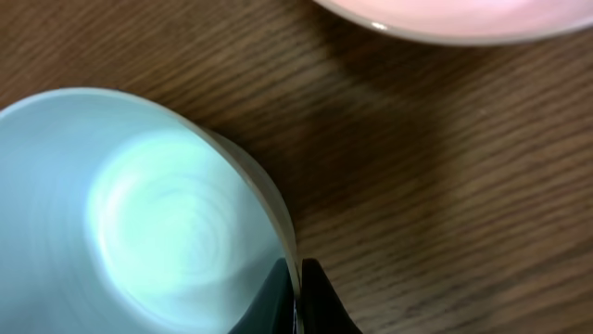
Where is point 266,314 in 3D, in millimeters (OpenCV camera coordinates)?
(-6, 30, 61)

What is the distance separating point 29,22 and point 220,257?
13.2cm

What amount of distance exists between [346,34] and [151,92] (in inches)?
3.24

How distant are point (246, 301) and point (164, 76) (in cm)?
10.1

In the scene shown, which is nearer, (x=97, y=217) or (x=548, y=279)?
(x=548, y=279)

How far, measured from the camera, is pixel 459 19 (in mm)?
101

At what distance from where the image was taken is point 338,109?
11.3 centimetres

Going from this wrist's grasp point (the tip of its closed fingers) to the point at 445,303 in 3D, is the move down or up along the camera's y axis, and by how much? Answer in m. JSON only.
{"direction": "down", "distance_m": 0.019}

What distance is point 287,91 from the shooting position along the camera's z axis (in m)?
0.115

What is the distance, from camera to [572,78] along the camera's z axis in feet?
0.323

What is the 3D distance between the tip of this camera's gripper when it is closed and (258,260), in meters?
0.035

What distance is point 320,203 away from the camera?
0.394 feet

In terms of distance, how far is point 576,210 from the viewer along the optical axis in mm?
104

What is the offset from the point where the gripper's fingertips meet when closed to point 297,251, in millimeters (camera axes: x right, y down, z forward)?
(2, 1, 30)

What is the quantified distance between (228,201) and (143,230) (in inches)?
1.69

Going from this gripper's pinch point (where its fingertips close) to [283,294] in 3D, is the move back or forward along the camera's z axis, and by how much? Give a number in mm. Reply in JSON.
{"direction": "back", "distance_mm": 25}

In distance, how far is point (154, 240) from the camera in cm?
13.3

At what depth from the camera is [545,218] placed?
0.349ft

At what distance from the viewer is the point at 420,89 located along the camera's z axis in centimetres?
10.7

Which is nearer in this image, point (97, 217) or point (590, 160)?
point (590, 160)

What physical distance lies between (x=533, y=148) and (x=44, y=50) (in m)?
0.200

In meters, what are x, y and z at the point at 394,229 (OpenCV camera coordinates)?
(0.039, 0.025, 0.116)

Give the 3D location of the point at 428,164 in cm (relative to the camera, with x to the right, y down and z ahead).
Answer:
(5.0, 0.0, 11.1)

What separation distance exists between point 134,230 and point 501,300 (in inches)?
6.02
